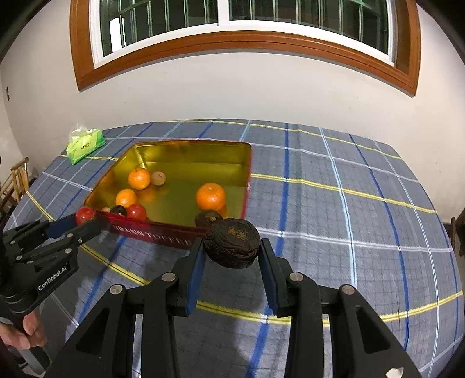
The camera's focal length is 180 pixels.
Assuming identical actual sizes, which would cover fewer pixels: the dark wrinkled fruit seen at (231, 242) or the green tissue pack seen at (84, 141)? the green tissue pack
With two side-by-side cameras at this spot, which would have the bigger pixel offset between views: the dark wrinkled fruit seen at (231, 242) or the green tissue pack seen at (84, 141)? the dark wrinkled fruit
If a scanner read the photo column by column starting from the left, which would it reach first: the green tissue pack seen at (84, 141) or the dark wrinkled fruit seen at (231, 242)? the green tissue pack
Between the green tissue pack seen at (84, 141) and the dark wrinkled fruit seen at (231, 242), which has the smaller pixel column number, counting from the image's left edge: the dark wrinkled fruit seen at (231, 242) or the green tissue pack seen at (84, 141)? the green tissue pack
